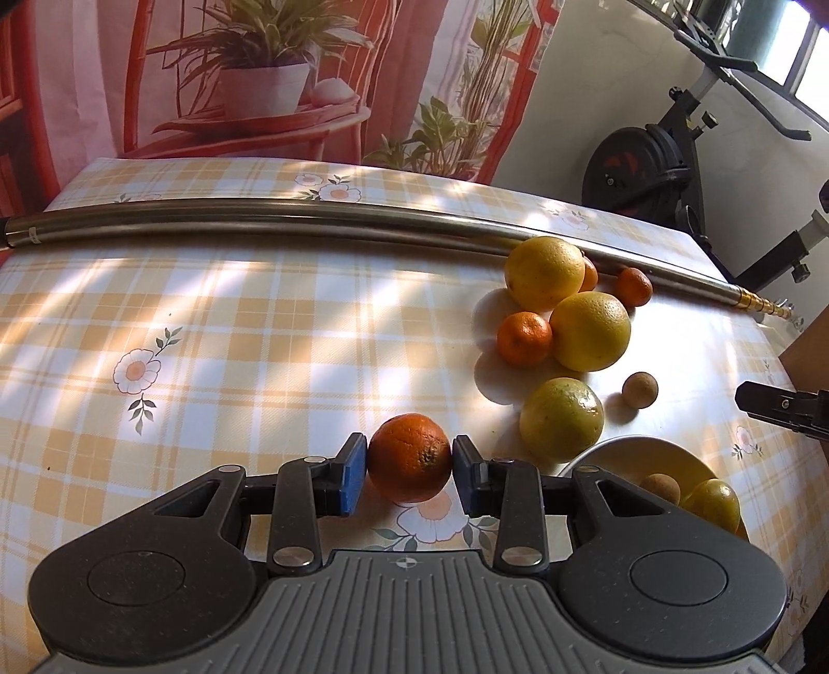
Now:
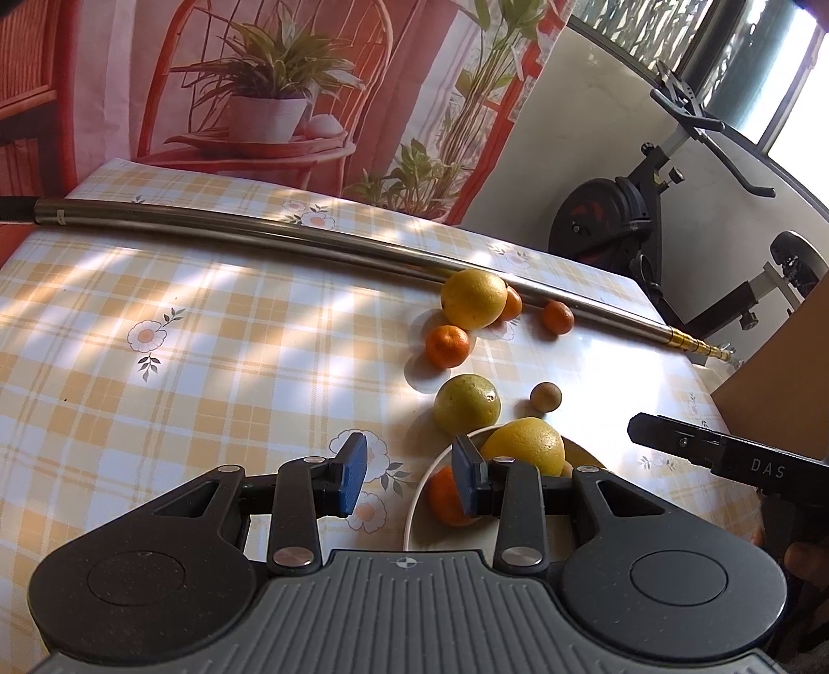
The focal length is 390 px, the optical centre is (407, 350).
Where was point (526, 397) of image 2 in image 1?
[617, 392]
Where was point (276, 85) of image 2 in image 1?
[272, 52]
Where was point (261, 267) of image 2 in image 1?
[275, 259]
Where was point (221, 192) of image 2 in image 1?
[219, 174]
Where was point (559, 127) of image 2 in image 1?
[579, 76]
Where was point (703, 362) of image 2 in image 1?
[762, 319]
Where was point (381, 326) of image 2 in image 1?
[437, 319]
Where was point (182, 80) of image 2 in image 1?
[162, 60]
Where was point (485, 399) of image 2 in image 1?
[589, 413]
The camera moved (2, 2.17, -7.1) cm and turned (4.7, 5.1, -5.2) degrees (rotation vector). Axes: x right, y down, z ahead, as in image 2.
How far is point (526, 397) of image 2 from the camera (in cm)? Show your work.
In image 1: (617, 392)
Lens distortion: too large to triangulate
Depth by eye ≈ 33.0 cm
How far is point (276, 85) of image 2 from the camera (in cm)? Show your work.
In image 1: (272, 52)
Lens distortion: too large to triangulate
Depth by eye ≈ 47.8 cm
